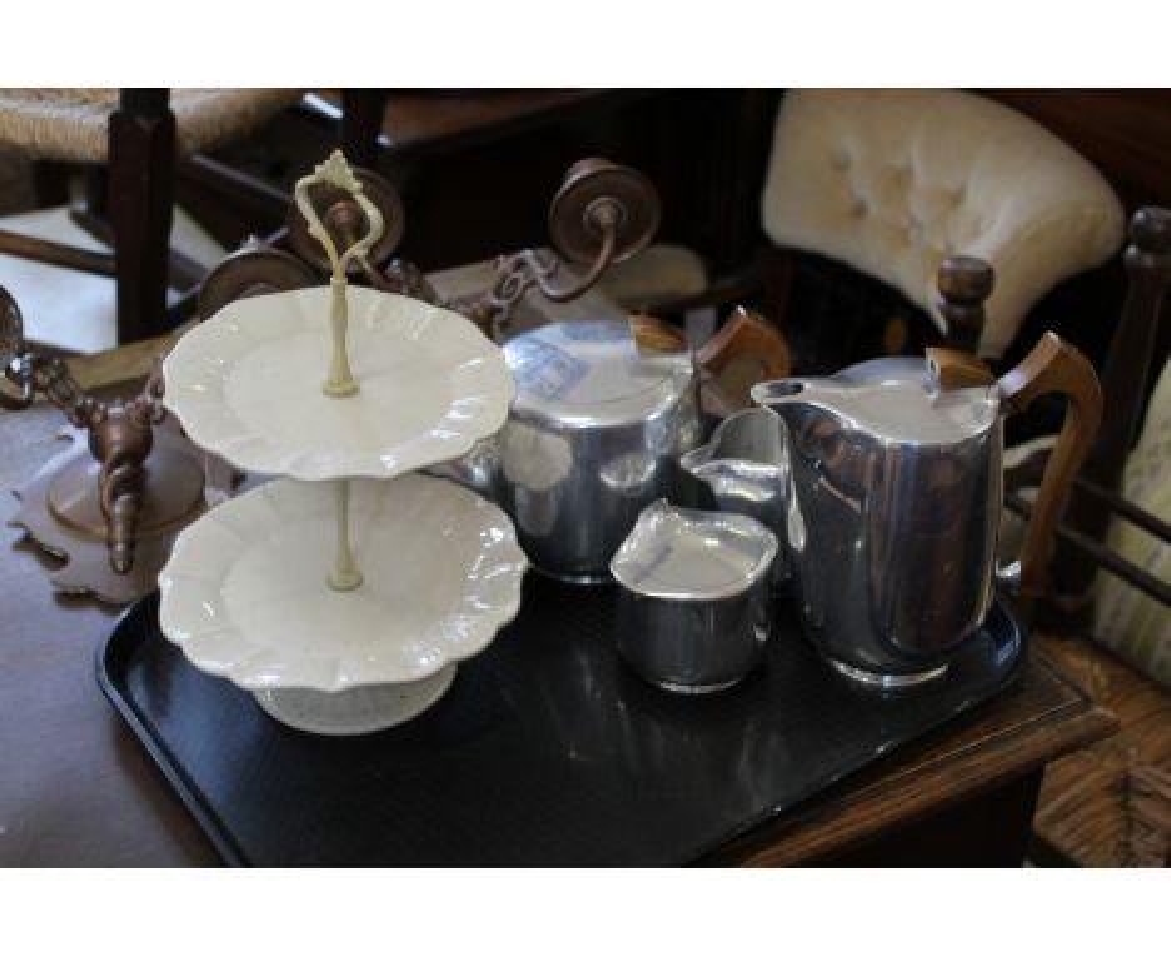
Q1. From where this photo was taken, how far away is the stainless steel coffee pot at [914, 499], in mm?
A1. approx. 1356 millimeters

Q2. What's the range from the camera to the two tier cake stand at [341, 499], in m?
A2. approx. 1.340 meters

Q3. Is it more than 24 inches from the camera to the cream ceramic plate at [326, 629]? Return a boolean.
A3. true

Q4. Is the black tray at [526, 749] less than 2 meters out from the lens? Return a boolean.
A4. true

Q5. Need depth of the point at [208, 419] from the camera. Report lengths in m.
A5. approx. 1.257 meters

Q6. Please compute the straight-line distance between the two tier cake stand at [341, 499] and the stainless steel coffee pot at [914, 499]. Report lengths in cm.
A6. approx. 33.4 centimeters

